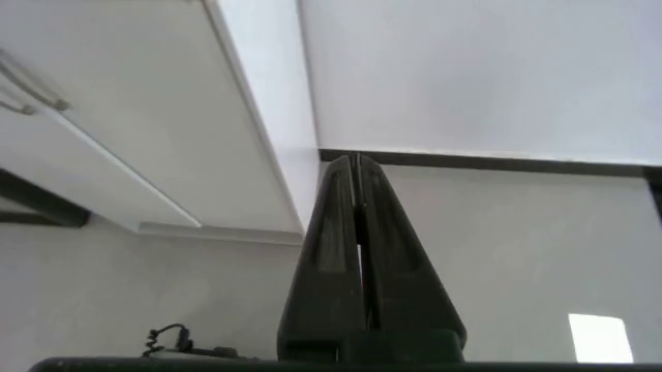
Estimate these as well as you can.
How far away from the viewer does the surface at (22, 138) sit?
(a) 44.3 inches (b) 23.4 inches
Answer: (b)
